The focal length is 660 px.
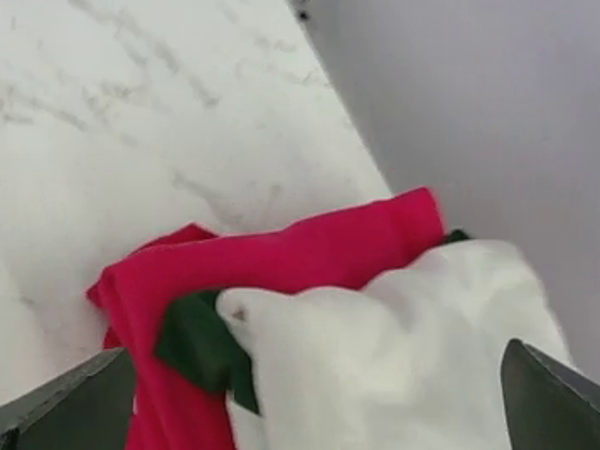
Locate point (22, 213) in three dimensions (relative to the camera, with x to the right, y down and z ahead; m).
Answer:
(-0.137, -0.005, 0.332)

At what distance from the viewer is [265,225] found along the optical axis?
0.425 m

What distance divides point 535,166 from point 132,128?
30.2 cm

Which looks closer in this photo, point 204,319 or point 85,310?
point 204,319

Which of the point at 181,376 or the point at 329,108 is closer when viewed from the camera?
the point at 181,376

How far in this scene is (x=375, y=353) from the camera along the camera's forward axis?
0.264 m

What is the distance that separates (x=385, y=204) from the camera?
382 mm

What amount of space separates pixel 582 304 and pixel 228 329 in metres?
0.353

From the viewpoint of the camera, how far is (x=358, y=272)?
1.140 feet

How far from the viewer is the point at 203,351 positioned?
0.263 m

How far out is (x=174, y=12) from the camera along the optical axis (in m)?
0.461

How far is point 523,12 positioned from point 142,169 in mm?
300

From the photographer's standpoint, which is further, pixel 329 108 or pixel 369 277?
pixel 329 108

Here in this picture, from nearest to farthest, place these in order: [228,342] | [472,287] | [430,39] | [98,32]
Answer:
[228,342] < [472,287] < [98,32] < [430,39]

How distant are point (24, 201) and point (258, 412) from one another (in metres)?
0.174

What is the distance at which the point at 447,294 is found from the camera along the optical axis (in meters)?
0.325

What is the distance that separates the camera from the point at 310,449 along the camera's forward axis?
0.229 metres

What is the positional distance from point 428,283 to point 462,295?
0.023 m

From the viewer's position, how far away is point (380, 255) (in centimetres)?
36.1

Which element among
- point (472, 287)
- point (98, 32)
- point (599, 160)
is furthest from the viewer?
point (599, 160)

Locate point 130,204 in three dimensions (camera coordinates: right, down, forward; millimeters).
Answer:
(-94, -11, 372)

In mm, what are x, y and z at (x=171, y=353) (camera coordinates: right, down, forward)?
(-53, 53, 273)

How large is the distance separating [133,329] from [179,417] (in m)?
0.041
